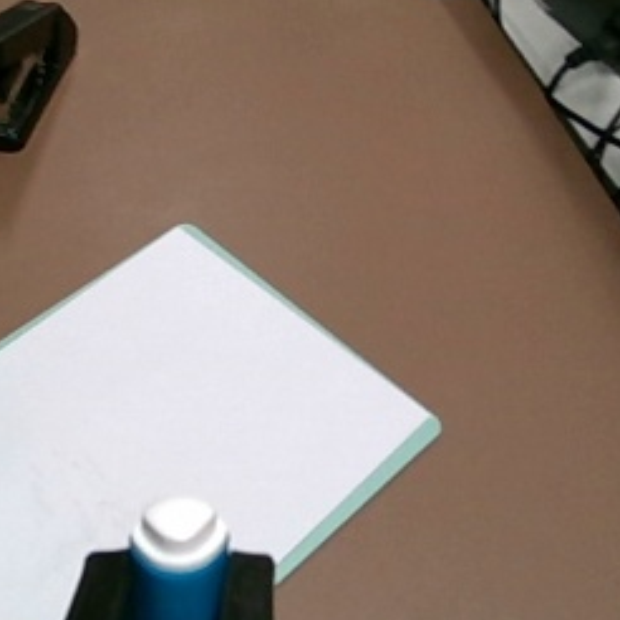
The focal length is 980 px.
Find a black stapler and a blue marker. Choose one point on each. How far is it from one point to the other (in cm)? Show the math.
Black stapler: at (21, 51), depth ~ 68.7 cm
Blue marker: at (177, 543), depth ~ 14.7 cm
Gap across the image ~ 24.3 cm
Depth gap = 68.7 - 14.7 = 54.0 cm
Straight-line distance = sqrt(gap across the image**2 + depth gap**2) = sqrt(24.3**2 + 54.0**2) = 59.2 cm
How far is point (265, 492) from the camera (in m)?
0.52
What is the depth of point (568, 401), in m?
0.56
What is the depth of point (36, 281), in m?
0.62
